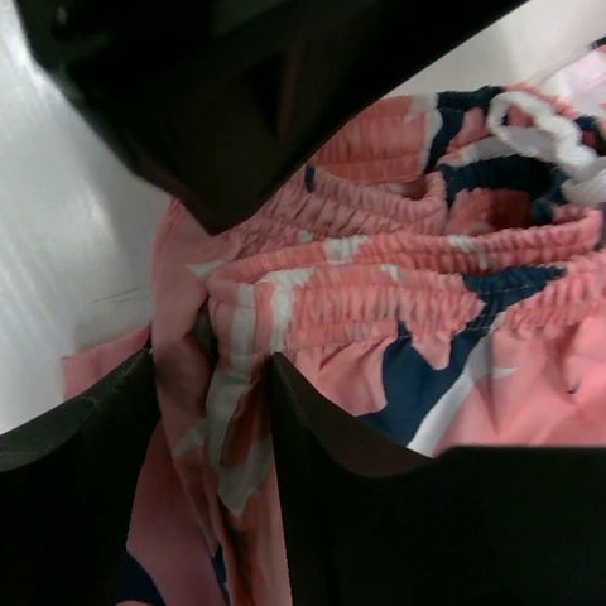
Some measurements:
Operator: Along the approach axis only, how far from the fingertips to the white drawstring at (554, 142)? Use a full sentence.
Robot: For the fingertips to be even with the white drawstring at (554, 142), the arm must advance 1.5 in.
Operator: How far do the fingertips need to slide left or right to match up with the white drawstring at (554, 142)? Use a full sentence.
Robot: Relative to the jaws, the side-to-side position of the white drawstring at (554, 142) is 3.8 in right.
